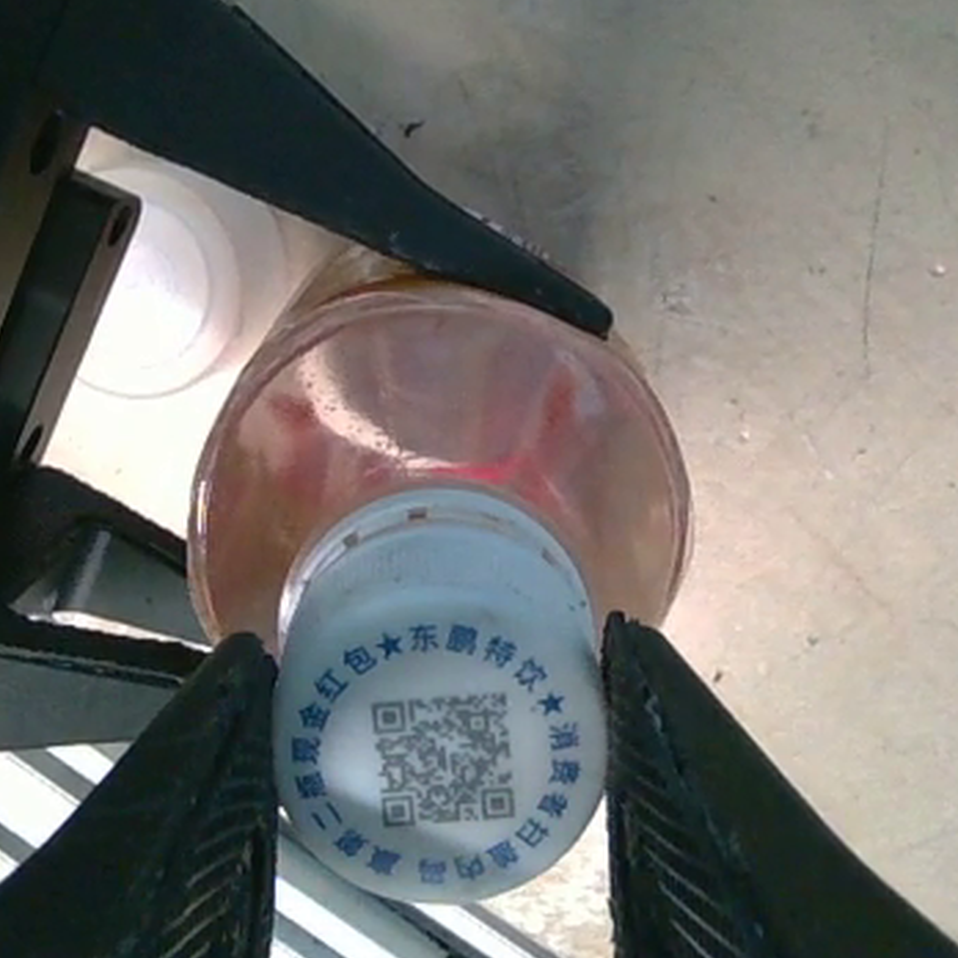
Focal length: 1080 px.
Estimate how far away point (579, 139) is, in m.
0.265
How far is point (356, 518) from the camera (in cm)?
10.5
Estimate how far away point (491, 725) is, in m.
0.091
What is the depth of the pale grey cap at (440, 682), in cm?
9.4
